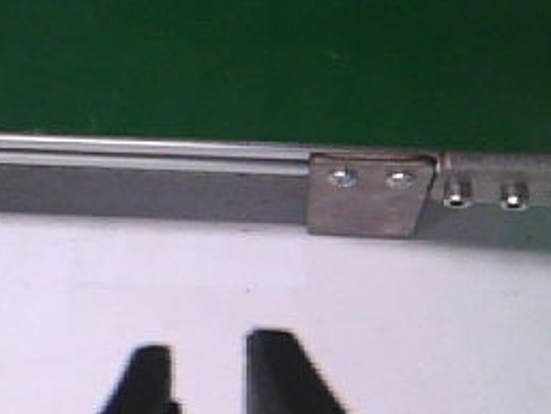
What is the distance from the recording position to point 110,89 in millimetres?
284

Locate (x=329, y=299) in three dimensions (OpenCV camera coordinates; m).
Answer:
(0.017, 0.029, 0.339)

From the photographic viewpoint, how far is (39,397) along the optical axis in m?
0.328

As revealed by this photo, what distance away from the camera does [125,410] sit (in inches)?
3.78

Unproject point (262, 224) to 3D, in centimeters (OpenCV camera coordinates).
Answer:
(-0.4, 0.6, 34.6)

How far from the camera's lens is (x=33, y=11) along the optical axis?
290 millimetres

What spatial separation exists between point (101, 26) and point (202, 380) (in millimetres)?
115

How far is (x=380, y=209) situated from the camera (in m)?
0.313

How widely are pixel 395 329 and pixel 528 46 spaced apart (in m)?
0.099

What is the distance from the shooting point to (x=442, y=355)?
334 mm

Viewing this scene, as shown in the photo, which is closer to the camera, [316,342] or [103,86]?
[103,86]

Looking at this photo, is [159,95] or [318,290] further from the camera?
[318,290]

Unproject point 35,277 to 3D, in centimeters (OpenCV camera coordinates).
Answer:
(-7.8, 2.3, 33.9)

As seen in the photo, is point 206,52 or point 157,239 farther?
point 157,239

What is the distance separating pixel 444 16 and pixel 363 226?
0.073 meters

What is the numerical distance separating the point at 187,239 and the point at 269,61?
82mm

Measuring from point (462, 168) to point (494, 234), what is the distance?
0.241 feet

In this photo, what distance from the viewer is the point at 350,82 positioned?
285mm

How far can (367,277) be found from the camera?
1.119 ft

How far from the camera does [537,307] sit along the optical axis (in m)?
0.338

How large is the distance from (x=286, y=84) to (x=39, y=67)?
0.068 metres
